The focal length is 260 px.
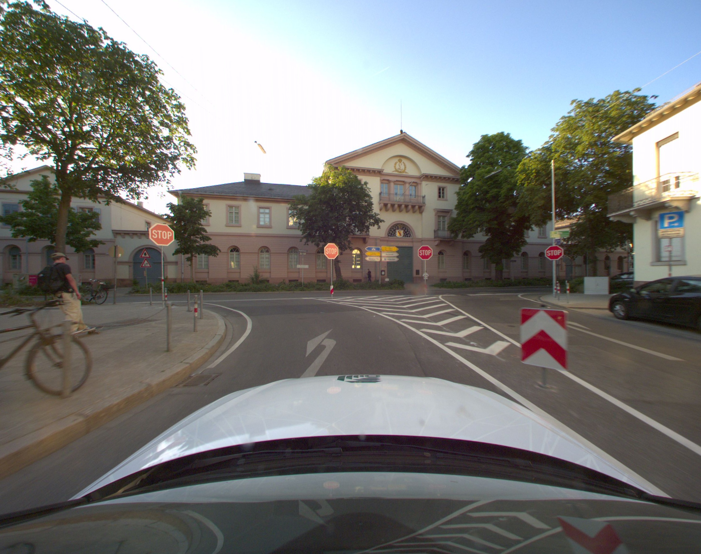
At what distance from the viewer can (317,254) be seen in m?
29.8

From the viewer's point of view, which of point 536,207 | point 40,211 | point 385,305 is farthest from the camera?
point 40,211

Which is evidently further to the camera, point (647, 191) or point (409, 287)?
point (409, 287)

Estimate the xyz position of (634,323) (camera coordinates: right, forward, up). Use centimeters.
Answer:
(873, 820, -147)

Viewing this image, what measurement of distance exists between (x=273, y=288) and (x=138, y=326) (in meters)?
16.1

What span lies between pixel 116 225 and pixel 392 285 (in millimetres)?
27401

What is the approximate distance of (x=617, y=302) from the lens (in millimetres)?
9061

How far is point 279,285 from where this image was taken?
952 inches

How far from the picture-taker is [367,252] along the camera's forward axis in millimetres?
24996

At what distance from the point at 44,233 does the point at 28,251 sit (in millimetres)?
6888

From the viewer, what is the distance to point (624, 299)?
8.66 m

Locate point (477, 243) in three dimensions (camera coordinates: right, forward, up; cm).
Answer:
(1598, 3435, 416)

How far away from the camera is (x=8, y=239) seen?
23140 millimetres

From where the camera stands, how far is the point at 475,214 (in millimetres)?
25340

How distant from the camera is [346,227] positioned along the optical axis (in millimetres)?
24553

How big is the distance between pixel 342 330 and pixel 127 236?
2916 centimetres

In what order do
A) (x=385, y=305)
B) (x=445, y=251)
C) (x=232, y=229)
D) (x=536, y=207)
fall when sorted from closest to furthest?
(x=385, y=305), (x=536, y=207), (x=232, y=229), (x=445, y=251)

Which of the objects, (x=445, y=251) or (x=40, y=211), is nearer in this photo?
(x=40, y=211)

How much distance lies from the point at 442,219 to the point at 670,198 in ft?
72.9

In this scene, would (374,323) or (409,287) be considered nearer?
(374,323)

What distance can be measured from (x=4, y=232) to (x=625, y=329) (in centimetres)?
4171

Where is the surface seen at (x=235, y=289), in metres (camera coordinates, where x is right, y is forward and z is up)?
(-10.10, 22.04, -1.13)

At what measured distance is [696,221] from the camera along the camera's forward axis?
10.6m
